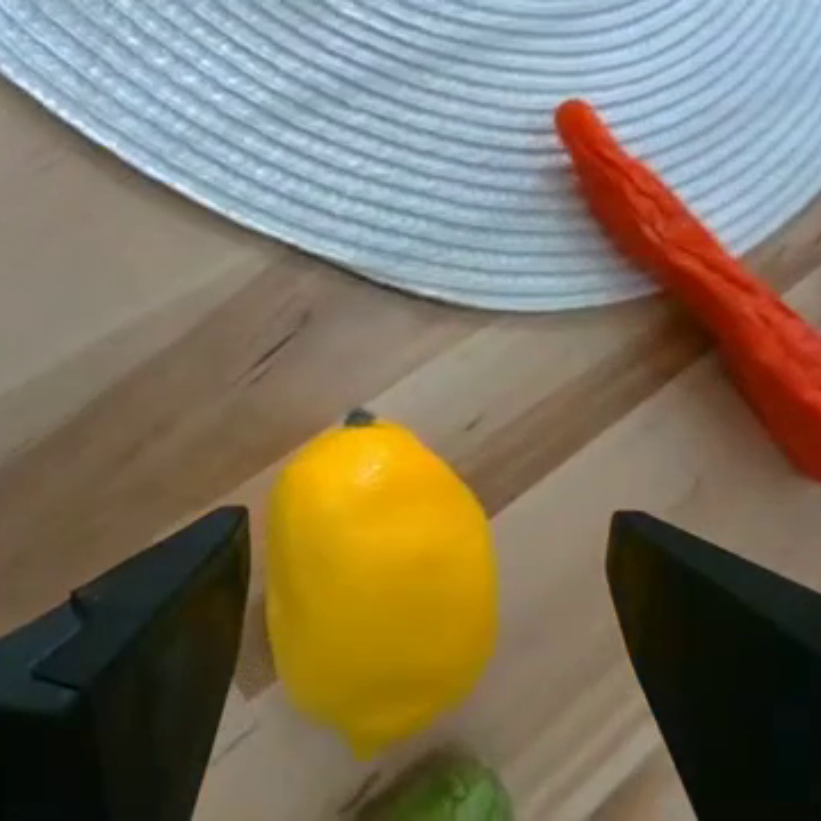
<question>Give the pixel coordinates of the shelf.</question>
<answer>not in view</answer>
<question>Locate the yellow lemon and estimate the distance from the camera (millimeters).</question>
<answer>(377, 580), 134 mm</answer>
